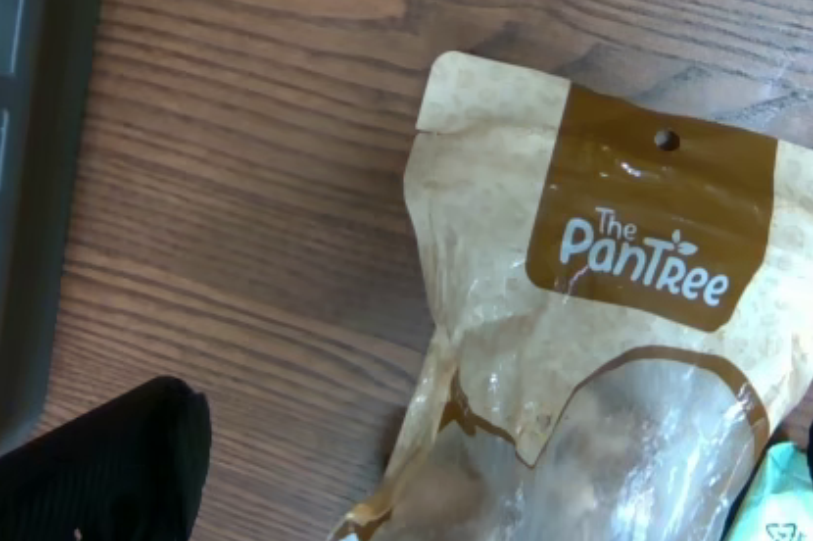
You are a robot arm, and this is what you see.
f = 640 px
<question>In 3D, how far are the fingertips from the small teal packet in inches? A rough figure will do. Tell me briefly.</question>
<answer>Straight-line range from the fingertips to the small teal packet: 6 inches.</answer>
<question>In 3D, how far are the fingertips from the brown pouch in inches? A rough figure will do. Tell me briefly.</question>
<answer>Straight-line range from the fingertips to the brown pouch: 4 inches.</answer>
